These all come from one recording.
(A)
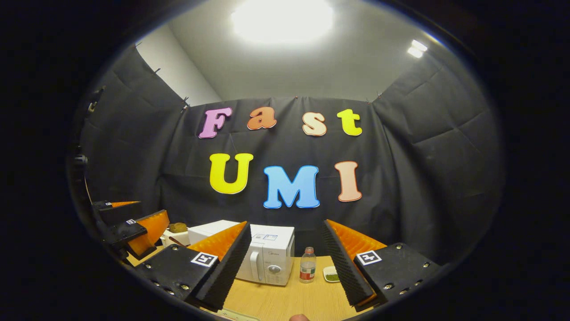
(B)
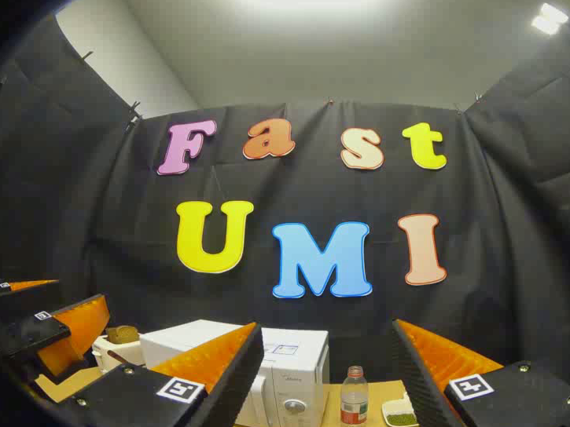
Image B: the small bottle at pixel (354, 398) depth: 361 millimetres
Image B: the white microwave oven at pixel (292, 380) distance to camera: 361 millimetres
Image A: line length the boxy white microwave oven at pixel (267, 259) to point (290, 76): 2609 millimetres
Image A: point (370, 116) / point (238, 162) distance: 1174 millimetres
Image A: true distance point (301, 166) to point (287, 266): 707 millimetres
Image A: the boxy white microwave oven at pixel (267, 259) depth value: 368 millimetres
